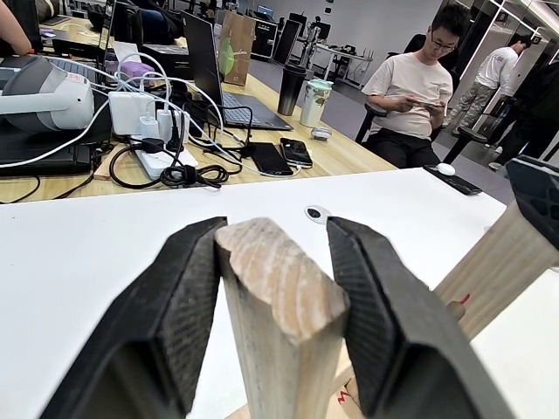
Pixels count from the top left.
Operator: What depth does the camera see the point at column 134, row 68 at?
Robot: 83.4 centimeters
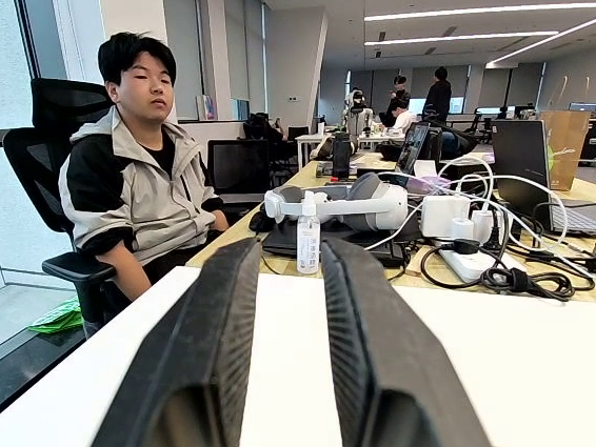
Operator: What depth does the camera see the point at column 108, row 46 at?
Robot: 86.7 centimeters
